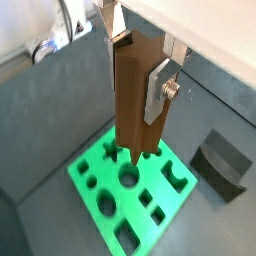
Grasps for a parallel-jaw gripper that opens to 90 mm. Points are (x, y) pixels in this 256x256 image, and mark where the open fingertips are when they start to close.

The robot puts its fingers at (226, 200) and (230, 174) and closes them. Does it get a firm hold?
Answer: Yes

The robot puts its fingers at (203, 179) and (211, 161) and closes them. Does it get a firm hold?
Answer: Yes

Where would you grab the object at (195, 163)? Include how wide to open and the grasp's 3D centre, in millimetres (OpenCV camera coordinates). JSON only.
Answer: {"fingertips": [[215, 193], [218, 166]], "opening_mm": 60, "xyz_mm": [236, 97, 398]}

